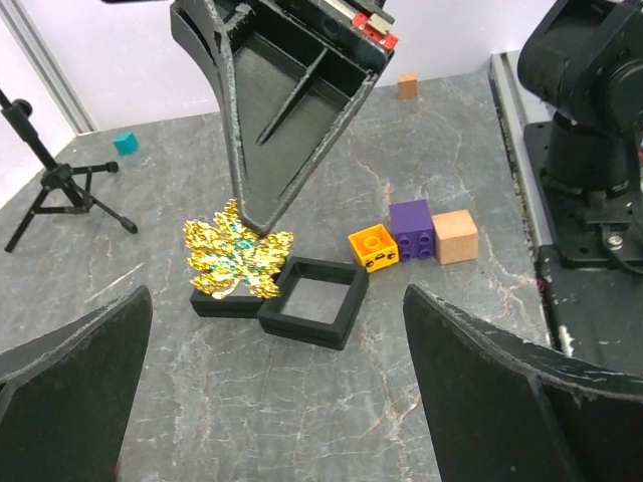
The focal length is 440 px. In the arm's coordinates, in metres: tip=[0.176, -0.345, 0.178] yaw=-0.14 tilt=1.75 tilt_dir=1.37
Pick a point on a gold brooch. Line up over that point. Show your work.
Gold brooch: pixel (237, 256)
Going straight down, the gripper lands: below the image
Offset right in the image ≈ -0.017 m
Offset up in the image ≈ 0.024 m
Image right, in the arm's axes = (cos(yaw), sin(yaw)) = (cos(-0.14), sin(-0.14)) = (0.990, -0.140)
Image up, in the arm's axes = (-sin(yaw), cos(yaw)) = (0.140, 0.990)
Move = offset right × image right + offset up × image up = -0.017 × (0.990, -0.140) + 0.024 × (0.140, 0.990) = (-0.013, 0.026) m
New position = tip + move = (0.176, -0.345) + (-0.013, 0.026) = (0.163, -0.319) m
Distance to move = √((-0.013)² + 0.026²) = 0.029 m
Lined up before the move (within 0.02 m)? 0.029 ≥ 0.02, so no
